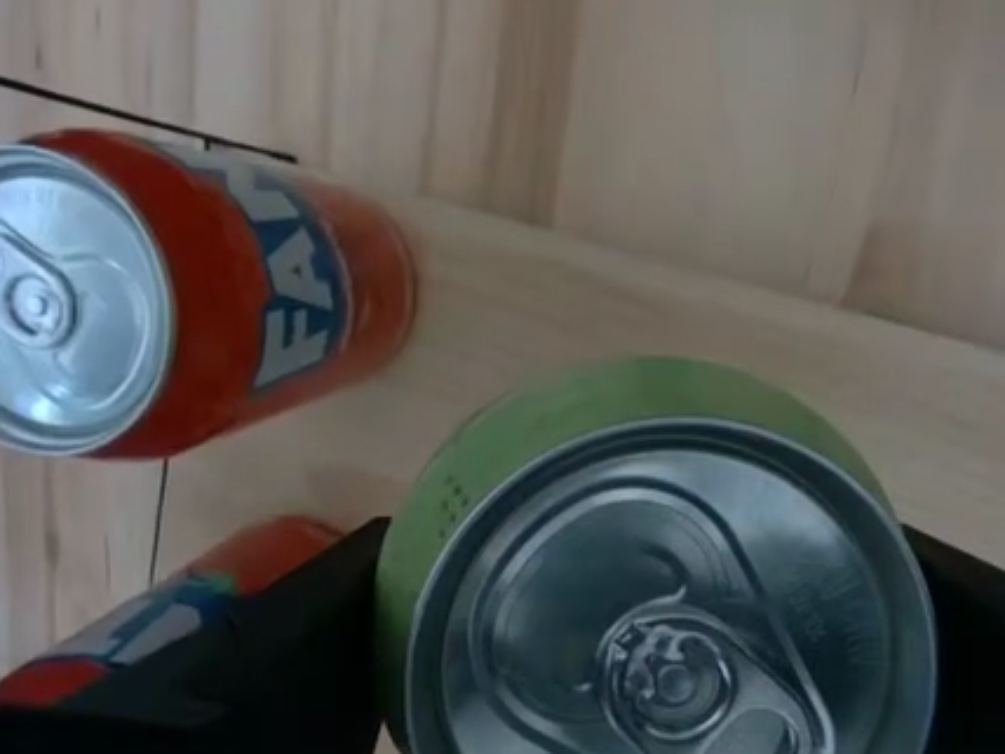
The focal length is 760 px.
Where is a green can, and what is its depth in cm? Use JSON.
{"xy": [658, 640], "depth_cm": 8.1}
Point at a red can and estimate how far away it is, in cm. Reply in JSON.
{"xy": [151, 287], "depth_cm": 13.0}
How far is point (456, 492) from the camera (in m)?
0.083
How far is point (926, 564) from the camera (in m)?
0.088
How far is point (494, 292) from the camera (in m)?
0.245
